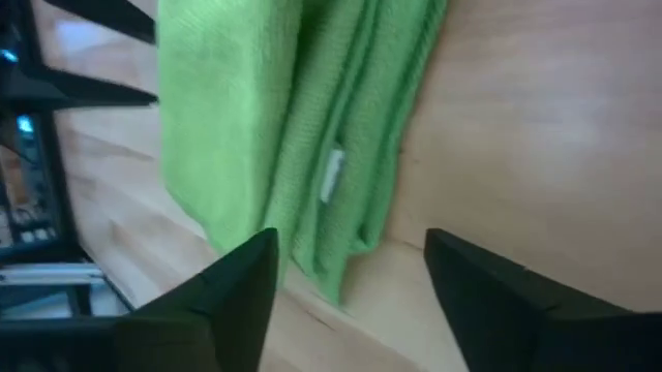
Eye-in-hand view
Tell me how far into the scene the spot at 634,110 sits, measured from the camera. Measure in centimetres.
Roughly 7.8 cm.
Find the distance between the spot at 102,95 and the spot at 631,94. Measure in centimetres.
Around 18.8 cm, point to point.
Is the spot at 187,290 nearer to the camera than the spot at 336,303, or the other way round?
The spot at 187,290 is closer to the camera.
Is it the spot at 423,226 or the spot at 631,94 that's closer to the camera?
Going with the spot at 631,94.
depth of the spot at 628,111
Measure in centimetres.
7.8 cm from the camera.
